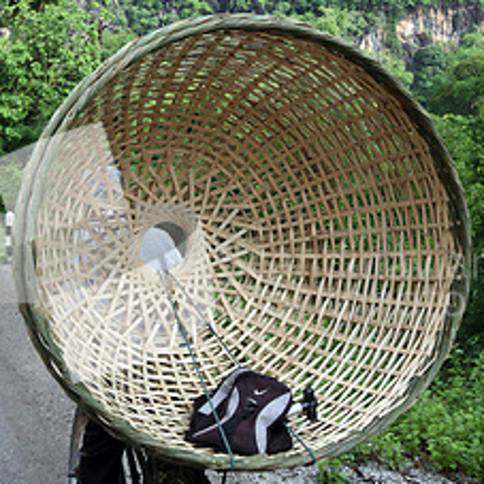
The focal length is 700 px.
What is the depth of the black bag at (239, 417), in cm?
205.3
